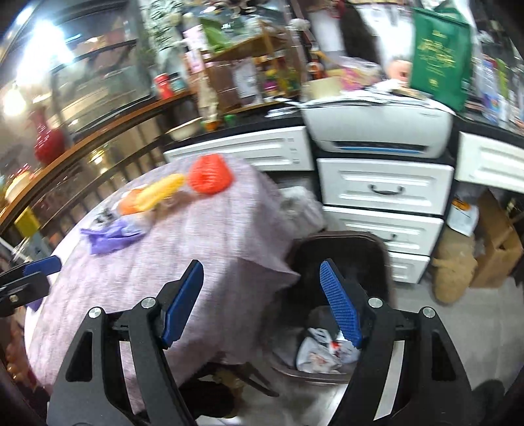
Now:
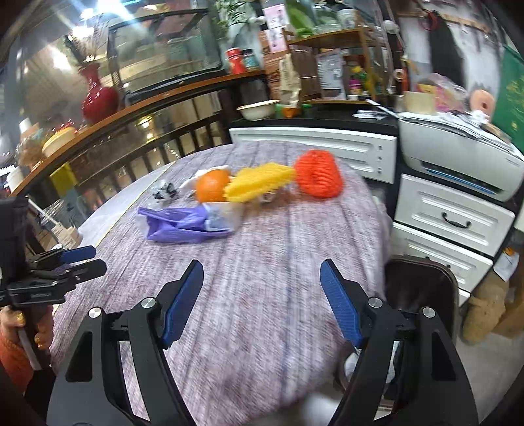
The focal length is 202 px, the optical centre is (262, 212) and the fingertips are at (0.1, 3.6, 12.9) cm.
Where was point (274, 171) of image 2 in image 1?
[169, 180]
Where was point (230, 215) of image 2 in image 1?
[142, 221]
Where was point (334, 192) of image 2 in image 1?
[221, 186]
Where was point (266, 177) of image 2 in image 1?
[162, 186]
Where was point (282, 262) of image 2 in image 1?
[171, 247]
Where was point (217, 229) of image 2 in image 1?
[132, 233]
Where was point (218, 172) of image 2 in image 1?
[135, 190]
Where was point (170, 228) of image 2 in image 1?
[102, 239]
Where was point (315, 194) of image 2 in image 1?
[205, 191]
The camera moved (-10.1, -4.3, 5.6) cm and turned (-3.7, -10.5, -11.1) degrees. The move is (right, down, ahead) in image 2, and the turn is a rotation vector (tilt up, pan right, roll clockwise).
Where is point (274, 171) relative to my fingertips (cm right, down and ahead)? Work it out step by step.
Same point in image 1: (169, 180)
Lens distortion: too large to triangulate
Estimated depth ≈ 26.9 cm
Right of the camera = (x − centre x) × depth ÷ focal length = (274 − 262) × 26.9 ÷ 202 = 1.6 cm
Down from the camera = (y − centre y) × depth ÷ focal length = (171 − 212) × 26.9 ÷ 202 = -5.5 cm
From the fingertips = (right, down, depth) − fingertips = (1.6, -5.5, 26.9) − (0.1, 3.6, 12.9) = (1.5, -9.1, 14.0) cm
Between the fingers? no
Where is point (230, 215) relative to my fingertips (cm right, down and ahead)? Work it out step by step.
Same point in image 1: (142, 221)
Lens distortion: too large to triangulate
Estimated depth ≈ 27.1 cm
Right of the camera ≈ -4.5 cm
Down from the camera ≈ 0.4 cm
From the fingertips = (right, down, depth) − fingertips = (-4.5, 0.4, 27.1) − (0.1, 3.6, 12.9) = (-4.6, -3.2, 14.2) cm
Between the fingers? no
